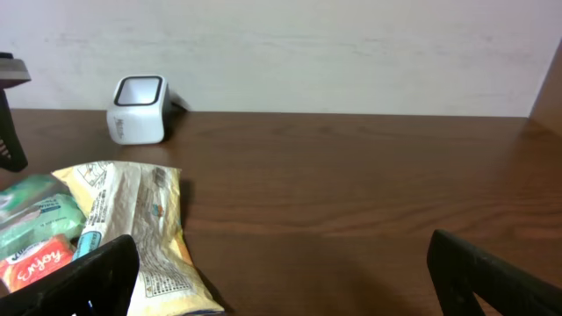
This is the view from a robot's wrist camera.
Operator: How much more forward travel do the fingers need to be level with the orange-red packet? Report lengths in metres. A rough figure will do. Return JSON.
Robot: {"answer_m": 0.10}
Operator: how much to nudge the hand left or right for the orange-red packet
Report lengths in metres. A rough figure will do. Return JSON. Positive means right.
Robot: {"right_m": -0.20}
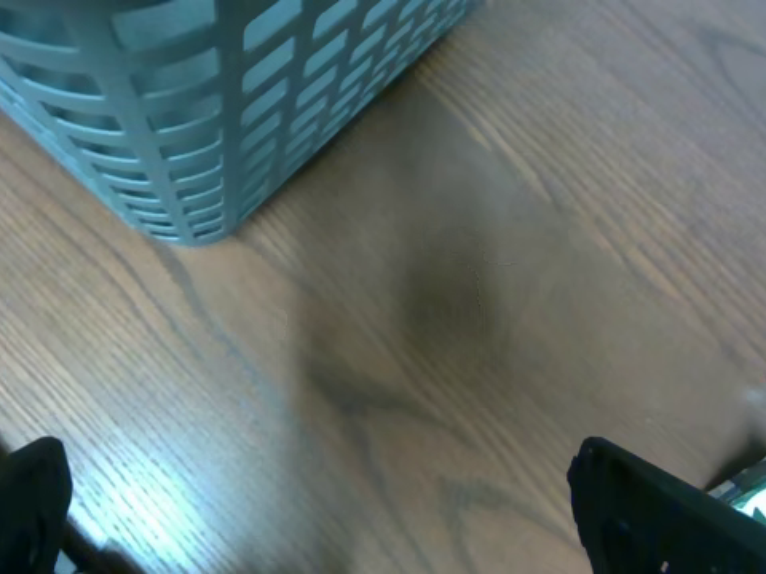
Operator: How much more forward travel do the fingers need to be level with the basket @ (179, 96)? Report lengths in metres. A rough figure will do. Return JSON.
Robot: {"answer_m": 0.10}
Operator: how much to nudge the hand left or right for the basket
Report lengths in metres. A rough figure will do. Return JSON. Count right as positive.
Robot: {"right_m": -0.04}
